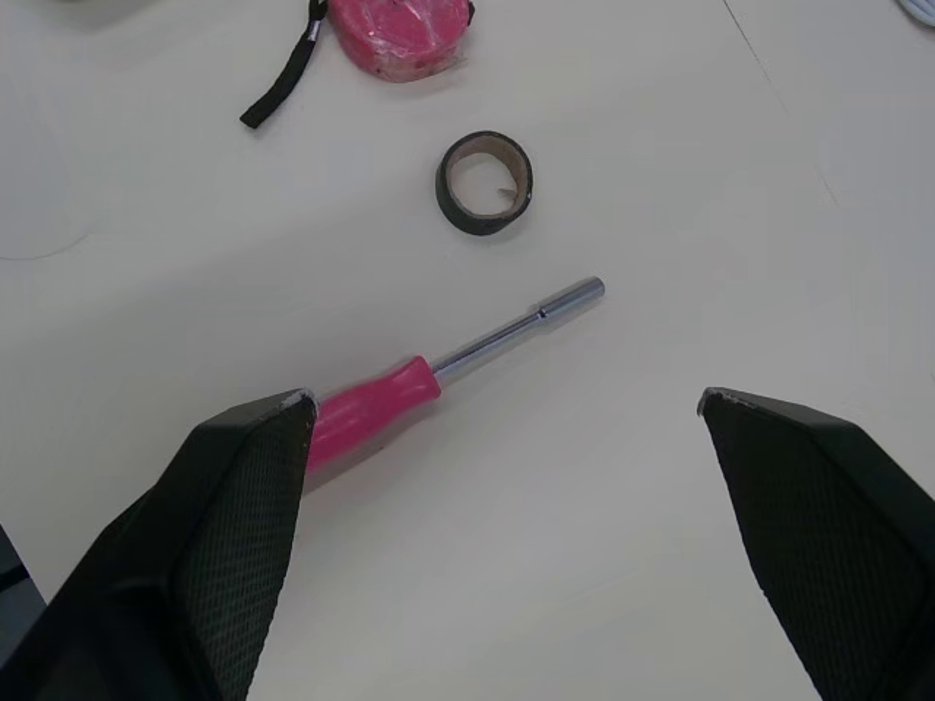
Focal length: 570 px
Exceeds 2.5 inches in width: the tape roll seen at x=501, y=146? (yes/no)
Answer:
no
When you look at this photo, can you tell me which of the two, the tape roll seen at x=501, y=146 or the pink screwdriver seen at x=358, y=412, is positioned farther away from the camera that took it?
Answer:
The tape roll is the more distant one.
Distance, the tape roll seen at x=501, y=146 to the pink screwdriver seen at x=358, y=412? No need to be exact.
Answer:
approx 13 centimeters
